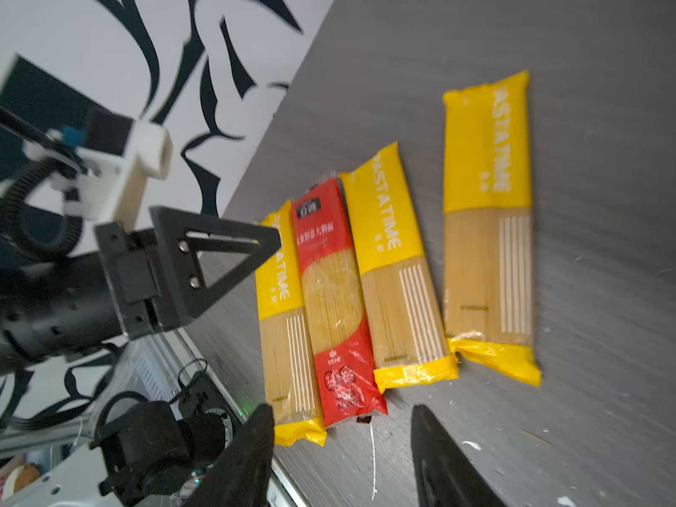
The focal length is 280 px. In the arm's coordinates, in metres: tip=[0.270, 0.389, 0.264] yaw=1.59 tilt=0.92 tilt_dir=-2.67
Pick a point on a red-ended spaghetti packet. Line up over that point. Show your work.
Red-ended spaghetti packet: at (331, 279)
Spot straight below the gripper: (455, 379)
Error right in the picture ≈ -0.136 m
Error up in the picture ≈ 0.111 m
Picture right, in the arm's axes = (cos(yaw), sin(yaw)) = (cos(1.59), sin(1.59)) = (-0.019, 1.000)
Picture up, in the arm's axes = (-sin(yaw), cos(yaw)) = (-1.000, -0.019)
Move = error right × picture right + error up × picture up = -0.136 × (-0.019, 1.000) + 0.111 × (-1.000, -0.019) = (-0.108, -0.138) m
Target = tip + move = (0.270, 0.389) + (-0.108, -0.138) = (0.162, 0.251) m
Length of the move = √((-0.108)² + (-0.138)²) = 0.175 m
Already lined up (within 0.02 m)? 0.175 ≥ 0.02, so no
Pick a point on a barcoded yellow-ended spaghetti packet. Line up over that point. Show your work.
Barcoded yellow-ended spaghetti packet: at (291, 388)
Spot straight below the gripper: (455, 379)
Error right in the picture ≈ -0.196 m
Error up in the picture ≈ -0.013 m
Picture right, in the arm's axes = (cos(yaw), sin(yaw)) = (cos(1.59), sin(1.59)) = (-0.019, 1.000)
Picture up, in the arm's axes = (-sin(yaw), cos(yaw)) = (-1.000, -0.019)
Move = error right × picture right + error up × picture up = -0.196 × (-0.019, 1.000) + (-0.013) × (-1.000, -0.019) = (0.017, -0.196) m
Target = tip + move = (0.270, 0.389) + (0.017, -0.196) = (0.287, 0.193) m
Length of the move = √(0.017² + (-0.196)²) = 0.197 m
Already lined up (within 0.02 m)? 0.197 ≥ 0.02, so no
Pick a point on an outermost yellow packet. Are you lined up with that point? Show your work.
Outermost yellow packet: at (488, 309)
Spot straight below the gripper: (455, 379)
Error right in the picture ≈ 0.040 m
Error up in the picture ≈ 0.061 m
Picture right, in the arm's axes = (cos(yaw), sin(yaw)) = (cos(1.59), sin(1.59)) = (-0.019, 1.000)
Picture up, in the arm's axes = (-sin(yaw), cos(yaw)) = (-1.000, -0.019)
Move = error right × picture right + error up × picture up = 0.040 × (-0.019, 1.000) + 0.061 × (-1.000, -0.019) = (-0.062, 0.039) m
Target = tip + move = (0.270, 0.389) + (-0.062, 0.039) = (0.208, 0.428) m
Length of the move = √((-0.062)² + 0.039²) = 0.073 m
Lined up (within 0.02 m)? 0.073 ≥ 0.02, so no
